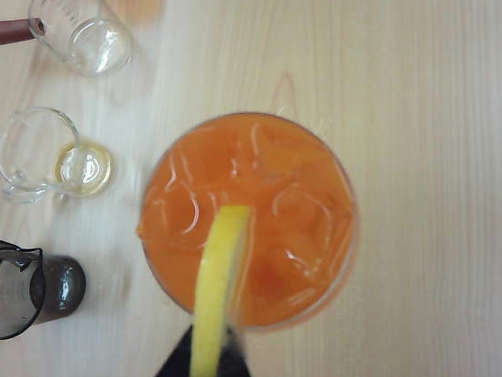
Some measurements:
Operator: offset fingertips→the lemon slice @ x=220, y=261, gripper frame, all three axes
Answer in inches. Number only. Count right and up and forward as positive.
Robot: +0.1, +0.7, +0.3
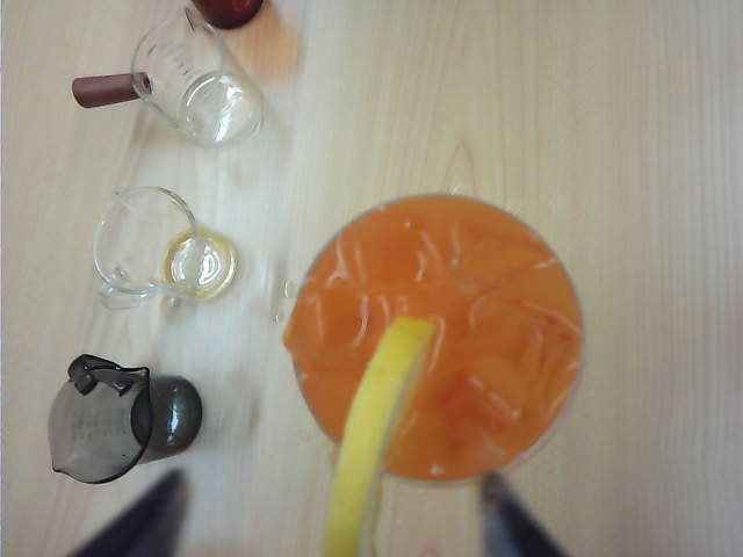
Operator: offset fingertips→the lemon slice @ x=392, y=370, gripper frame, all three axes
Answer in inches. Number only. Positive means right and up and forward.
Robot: +0.4, +0.8, +0.3
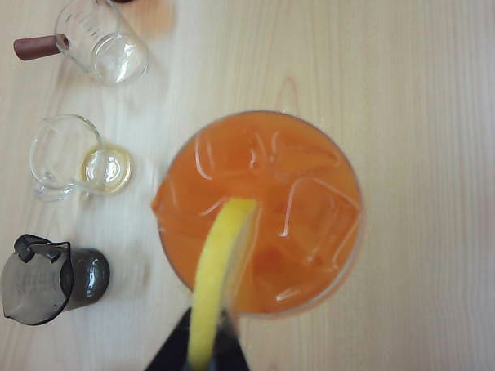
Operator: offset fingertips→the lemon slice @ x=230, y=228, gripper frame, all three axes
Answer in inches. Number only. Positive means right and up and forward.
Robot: +0.3, +0.9, +0.4
